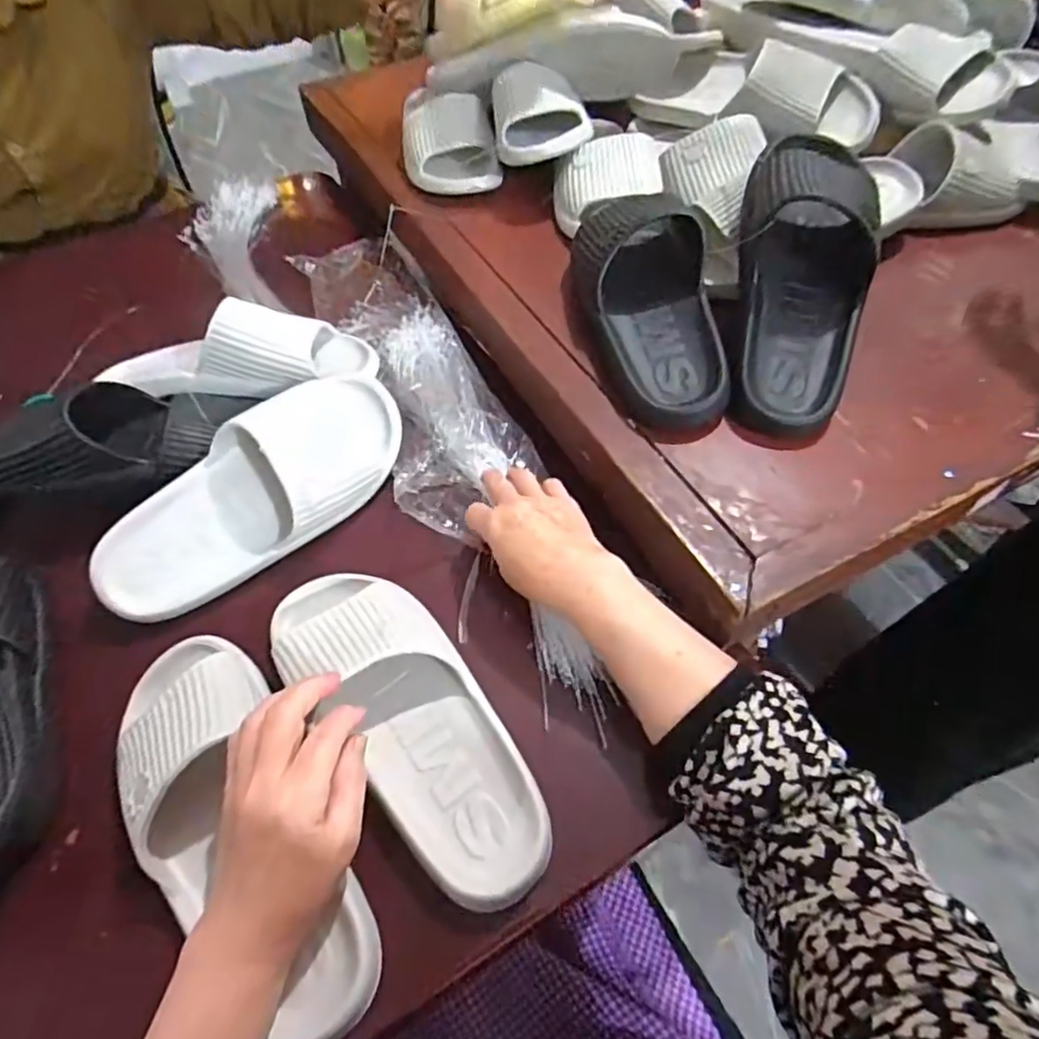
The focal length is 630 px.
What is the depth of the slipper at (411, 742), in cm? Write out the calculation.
Edges: (307, 583), (534, 885)
Real size parallel to the image plane: about 25.6 cm
Size in the image = sqrt((534 - 307)^2 + (885 - 583)^2) = 378 px
Distance from the camera = focal length * real size / size in the image = 630 * 25.6 / 378 = 42.7 cm
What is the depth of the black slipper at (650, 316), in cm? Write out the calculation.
Edges: (631, 195), (675, 436)
Real size parallel to the image plane: about 20.6 cm
Size in the image = sqrt((675 - 631)^2 + (436 - 195)^2) = 245 px
Distance from the camera = focal length * real size / size in the image = 630 * 20.6 / 245 = 53.0 cm
